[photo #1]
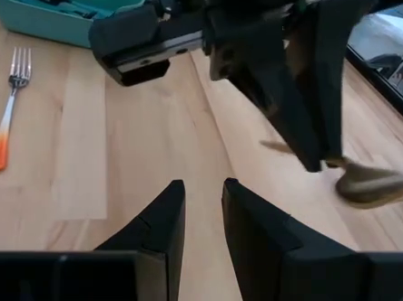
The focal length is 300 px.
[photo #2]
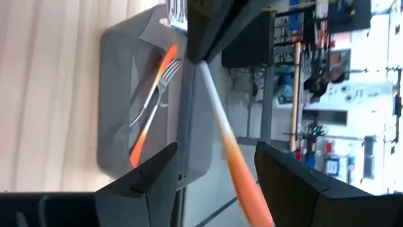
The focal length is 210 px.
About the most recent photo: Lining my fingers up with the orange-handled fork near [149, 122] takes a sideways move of 84mm left.
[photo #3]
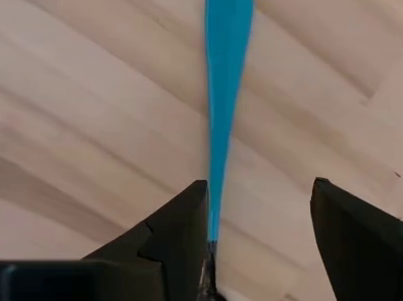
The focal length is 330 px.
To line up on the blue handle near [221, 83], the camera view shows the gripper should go up.
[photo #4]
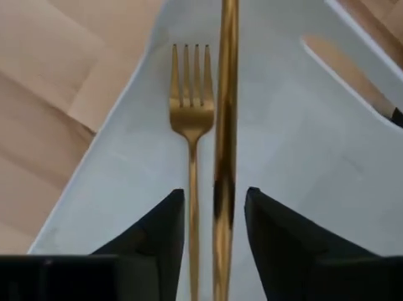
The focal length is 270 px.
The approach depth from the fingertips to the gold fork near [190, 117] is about 44mm.
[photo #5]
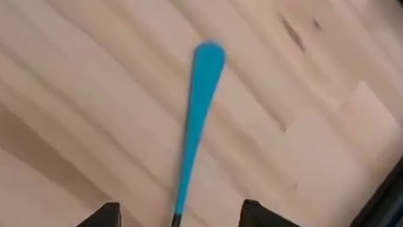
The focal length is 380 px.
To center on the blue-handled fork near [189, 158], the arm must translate right.
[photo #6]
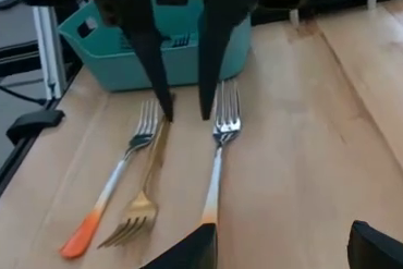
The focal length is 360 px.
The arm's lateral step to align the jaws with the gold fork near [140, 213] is 96mm left.
